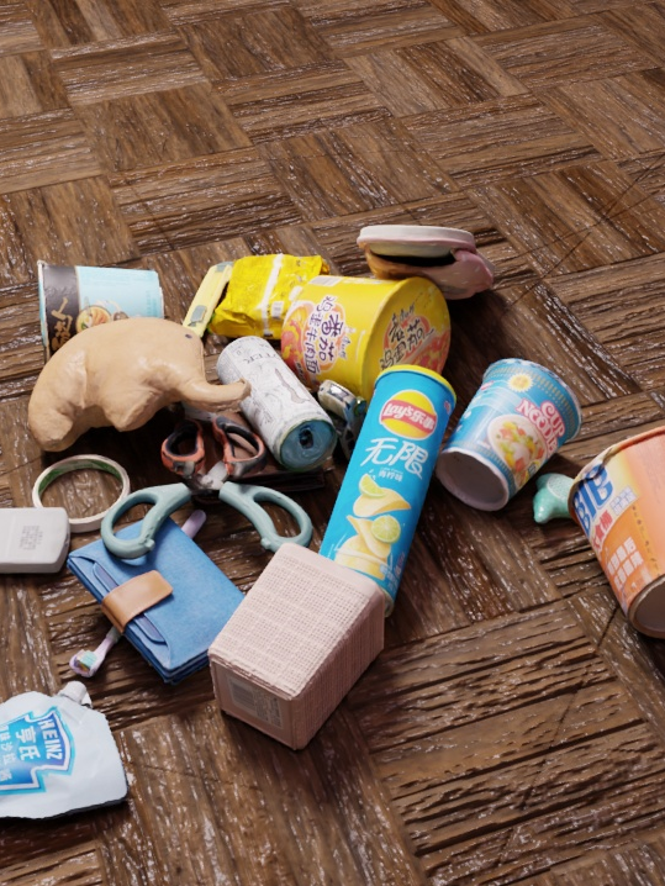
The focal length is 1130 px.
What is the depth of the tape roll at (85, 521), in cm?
100.6
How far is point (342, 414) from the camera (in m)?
0.989
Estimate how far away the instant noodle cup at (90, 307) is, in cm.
113.5
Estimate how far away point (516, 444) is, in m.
0.934
